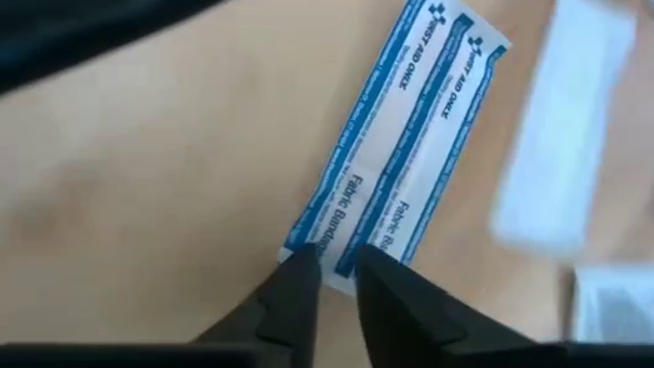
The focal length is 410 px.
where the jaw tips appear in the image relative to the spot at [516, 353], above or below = Above.
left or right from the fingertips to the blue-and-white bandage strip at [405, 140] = Right.
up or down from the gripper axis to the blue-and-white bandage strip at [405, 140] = Up.
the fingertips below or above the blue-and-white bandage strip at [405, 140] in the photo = Below.
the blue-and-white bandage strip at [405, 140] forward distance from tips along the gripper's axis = 0.9 cm.
